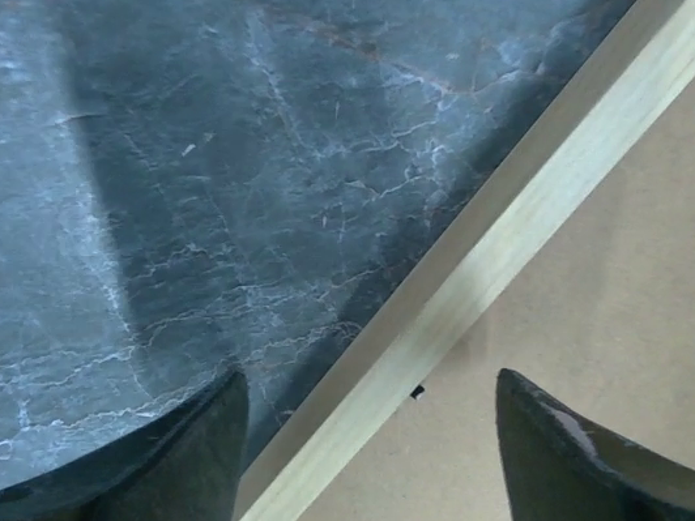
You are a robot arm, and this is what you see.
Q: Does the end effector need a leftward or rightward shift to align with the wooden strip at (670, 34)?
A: Right
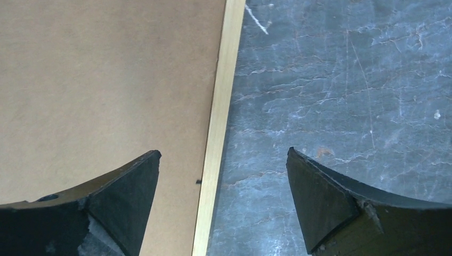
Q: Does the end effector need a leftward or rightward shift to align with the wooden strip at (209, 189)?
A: Left
